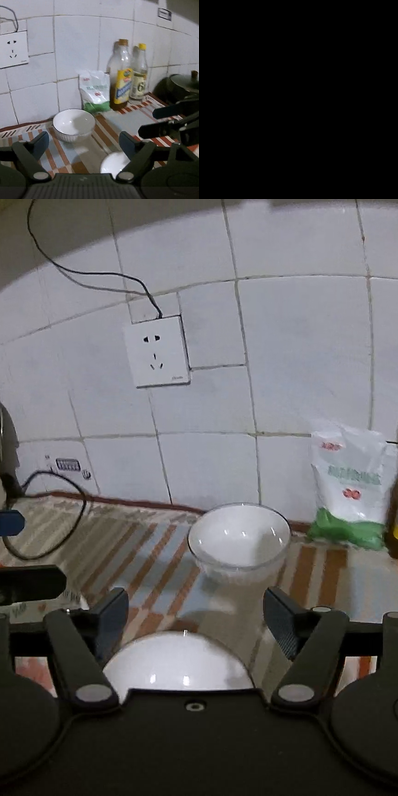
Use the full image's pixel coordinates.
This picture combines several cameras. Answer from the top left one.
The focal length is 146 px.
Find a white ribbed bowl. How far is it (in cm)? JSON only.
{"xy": [74, 124], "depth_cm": 44.1}
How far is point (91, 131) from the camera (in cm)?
37.5
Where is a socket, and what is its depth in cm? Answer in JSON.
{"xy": [12, 51], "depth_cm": 34.5}
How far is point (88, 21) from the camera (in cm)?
40.4
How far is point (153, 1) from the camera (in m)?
0.459
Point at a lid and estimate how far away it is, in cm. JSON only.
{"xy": [186, 89], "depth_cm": 50.3}
